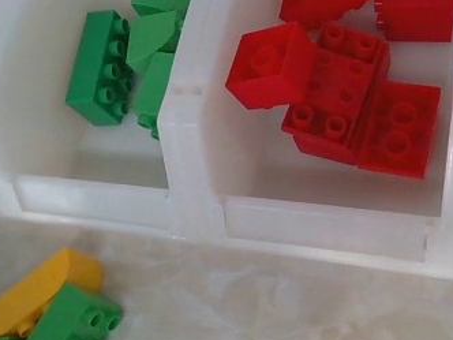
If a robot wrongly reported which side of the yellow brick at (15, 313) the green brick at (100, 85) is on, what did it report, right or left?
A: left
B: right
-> A
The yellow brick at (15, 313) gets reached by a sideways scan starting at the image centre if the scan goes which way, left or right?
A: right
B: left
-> B
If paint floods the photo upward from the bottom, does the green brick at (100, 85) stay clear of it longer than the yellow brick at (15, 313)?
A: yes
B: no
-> A
